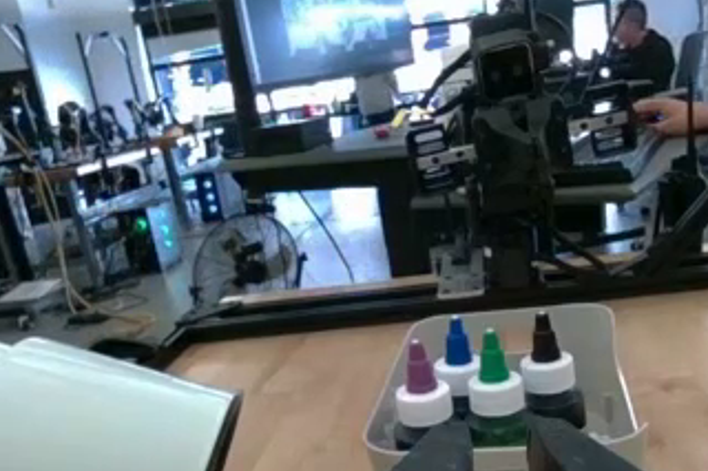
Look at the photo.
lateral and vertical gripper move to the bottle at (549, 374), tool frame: Right by 5.2 cm, down by 9.9 cm.
